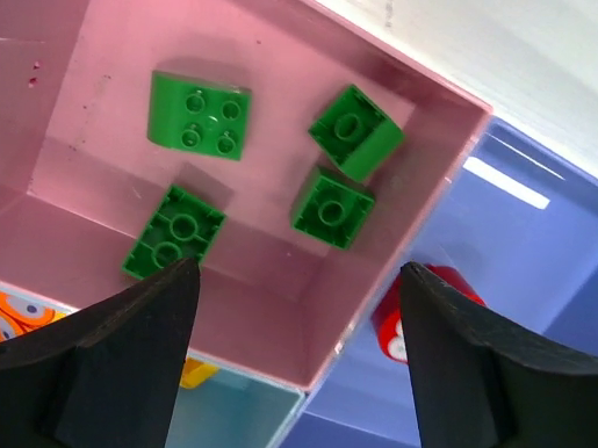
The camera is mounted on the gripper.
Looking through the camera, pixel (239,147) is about 0.215 m away.
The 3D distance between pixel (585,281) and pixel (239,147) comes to 0.233 m.
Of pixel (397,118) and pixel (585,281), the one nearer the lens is pixel (397,118).
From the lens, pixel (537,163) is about 0.247 m away.
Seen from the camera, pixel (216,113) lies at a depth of 0.207 m.
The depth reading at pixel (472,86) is 0.230 m.
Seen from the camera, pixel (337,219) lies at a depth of 0.225 m.
